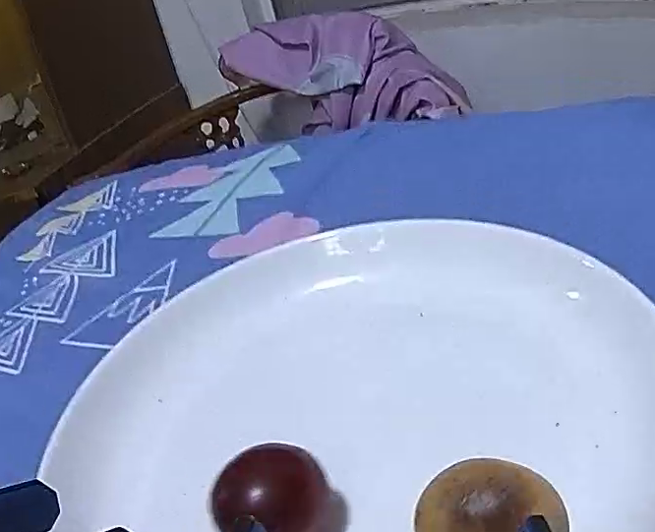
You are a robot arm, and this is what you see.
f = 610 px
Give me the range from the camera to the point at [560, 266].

25.7 centimeters.

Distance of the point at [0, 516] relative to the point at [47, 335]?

25.2 centimeters.

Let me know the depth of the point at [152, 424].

26.9 centimeters.

